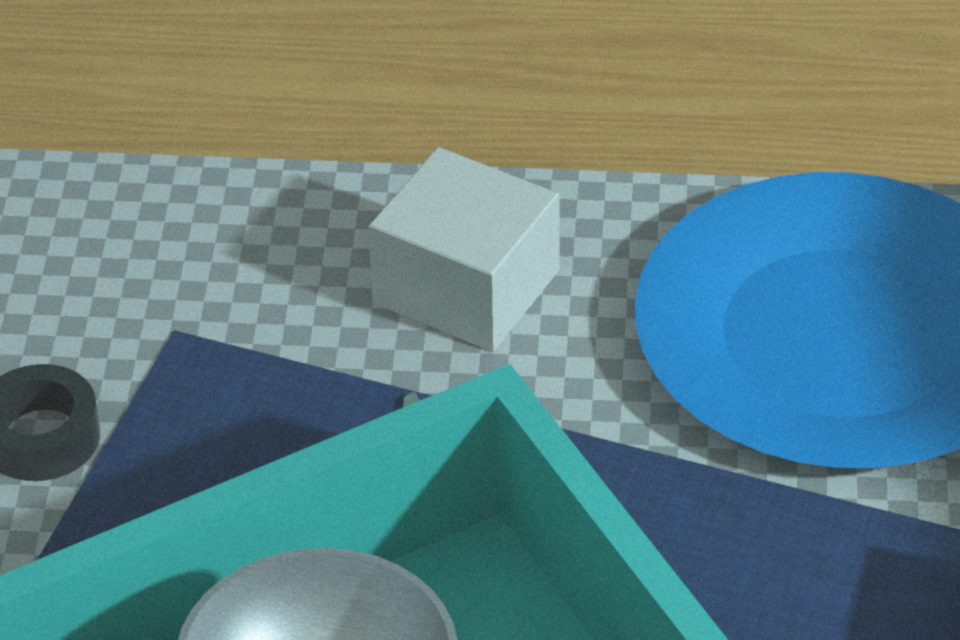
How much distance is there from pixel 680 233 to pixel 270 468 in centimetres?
26.6

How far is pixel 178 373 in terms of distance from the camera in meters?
1.324

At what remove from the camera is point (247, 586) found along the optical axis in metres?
1.150

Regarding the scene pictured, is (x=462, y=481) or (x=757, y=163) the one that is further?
(x=757, y=163)

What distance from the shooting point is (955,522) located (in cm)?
125.9

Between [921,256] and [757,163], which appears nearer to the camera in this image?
[921,256]

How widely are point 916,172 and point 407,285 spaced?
1054 millimetres

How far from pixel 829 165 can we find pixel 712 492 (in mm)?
1082

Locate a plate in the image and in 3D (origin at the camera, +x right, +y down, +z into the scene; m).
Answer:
(813, 318), at (0.148, -0.001, 1.338)

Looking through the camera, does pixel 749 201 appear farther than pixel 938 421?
Yes

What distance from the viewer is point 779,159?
7.639 ft

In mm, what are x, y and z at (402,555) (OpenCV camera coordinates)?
(-32, 97, 1245)

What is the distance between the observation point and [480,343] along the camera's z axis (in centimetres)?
133.2

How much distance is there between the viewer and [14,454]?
50.08 inches

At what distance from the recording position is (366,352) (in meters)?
1.333

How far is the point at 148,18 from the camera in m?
2.458

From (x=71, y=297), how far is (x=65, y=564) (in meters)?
0.234

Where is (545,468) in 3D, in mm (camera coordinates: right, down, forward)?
(26, 58, 1190)
